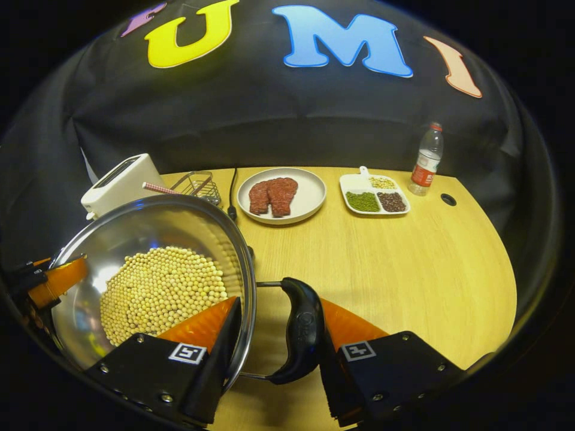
Question: camera to the point at 364,208 distance pls
A rough figure will do.
Answer: 40 cm

Question: At what distance from the camera does the point at 217,199 appear? A rough figure will do.
Answer: 43 cm

Question: Estimate how far from the lens the point at 368,124 is. A rough figure will do.
Answer: 45 cm

Question: Let me know the depth of the point at 377,157. A rough figure will do.
Answer: 52 cm

Question: Quick one: depth of the point at 217,351? A rough figure will do.
Answer: 6 cm

Question: How far is the point at 401,109 located from the point at 217,351? A rough figure will do.
Answer: 64 cm

